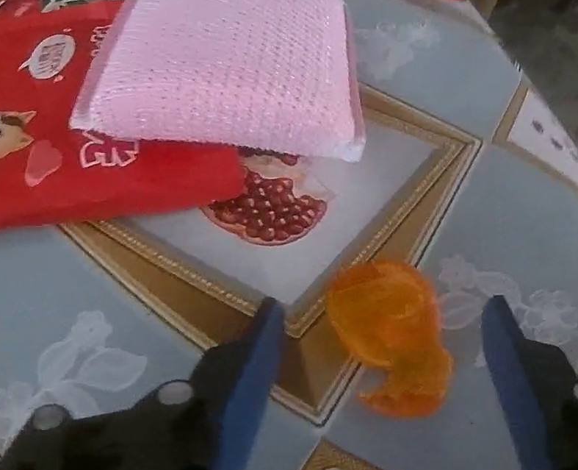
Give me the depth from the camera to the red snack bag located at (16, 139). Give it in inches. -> 6.4 in
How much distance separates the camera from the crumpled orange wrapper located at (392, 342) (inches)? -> 4.8 in
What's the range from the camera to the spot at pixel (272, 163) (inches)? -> 6.8 in
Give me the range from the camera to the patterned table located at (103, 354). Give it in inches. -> 5.2 in
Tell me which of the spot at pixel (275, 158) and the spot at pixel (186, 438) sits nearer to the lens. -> The spot at pixel (186, 438)
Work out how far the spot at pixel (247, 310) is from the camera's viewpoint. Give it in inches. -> 5.6 in
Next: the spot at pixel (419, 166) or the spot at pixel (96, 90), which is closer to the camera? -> The spot at pixel (96, 90)
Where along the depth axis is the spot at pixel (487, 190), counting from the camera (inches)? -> 6.6 in
